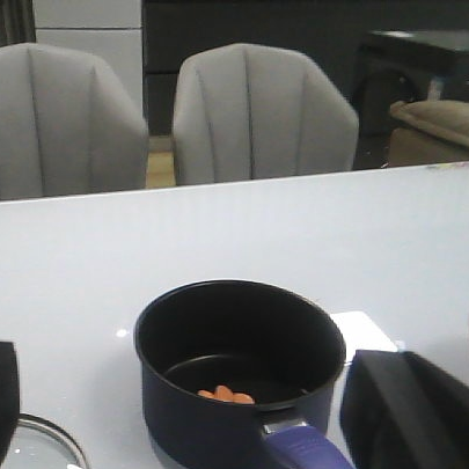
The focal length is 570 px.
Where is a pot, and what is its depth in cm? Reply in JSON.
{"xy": [253, 338], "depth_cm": 54.4}
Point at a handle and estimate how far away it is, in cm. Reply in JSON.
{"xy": [301, 448], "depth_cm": 34.9}
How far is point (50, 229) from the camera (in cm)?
83.1
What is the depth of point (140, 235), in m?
0.82
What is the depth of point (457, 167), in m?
1.10
